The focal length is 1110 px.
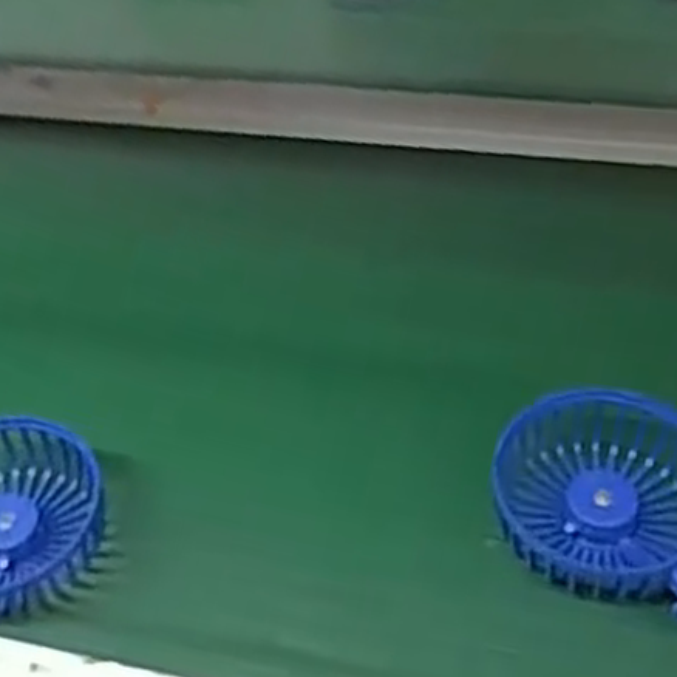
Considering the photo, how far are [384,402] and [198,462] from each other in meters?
0.154

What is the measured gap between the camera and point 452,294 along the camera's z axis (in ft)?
2.772

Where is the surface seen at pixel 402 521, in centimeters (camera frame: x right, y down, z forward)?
(5.0, 14.4, 88.0)

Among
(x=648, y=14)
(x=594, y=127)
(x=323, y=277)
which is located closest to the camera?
(x=594, y=127)

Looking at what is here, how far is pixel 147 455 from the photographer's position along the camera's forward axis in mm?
861

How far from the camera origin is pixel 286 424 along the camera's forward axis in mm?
872

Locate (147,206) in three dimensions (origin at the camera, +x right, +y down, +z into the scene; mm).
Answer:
(-141, -98, 815)

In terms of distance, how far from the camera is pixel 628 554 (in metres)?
0.455

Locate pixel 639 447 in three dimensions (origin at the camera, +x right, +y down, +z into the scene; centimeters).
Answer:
(12.9, 4.7, 48.6)

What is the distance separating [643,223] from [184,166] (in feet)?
1.070

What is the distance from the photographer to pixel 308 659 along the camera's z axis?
2.899ft

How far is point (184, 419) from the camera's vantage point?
86.4 centimetres

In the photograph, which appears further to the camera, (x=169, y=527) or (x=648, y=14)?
(x=169, y=527)

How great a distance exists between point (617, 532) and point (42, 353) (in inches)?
20.59

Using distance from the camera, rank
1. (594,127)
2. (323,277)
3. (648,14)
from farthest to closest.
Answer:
(323,277), (648,14), (594,127)

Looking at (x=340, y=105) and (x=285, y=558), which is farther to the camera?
(x=285, y=558)

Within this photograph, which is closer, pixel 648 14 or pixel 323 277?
pixel 648 14

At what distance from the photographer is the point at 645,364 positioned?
2.650ft

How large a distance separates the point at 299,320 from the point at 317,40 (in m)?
0.215

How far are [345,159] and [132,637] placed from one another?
407 mm

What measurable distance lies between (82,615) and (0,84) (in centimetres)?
40.7

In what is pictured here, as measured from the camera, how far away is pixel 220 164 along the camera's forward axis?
31.89 inches

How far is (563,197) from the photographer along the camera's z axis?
80.5 centimetres
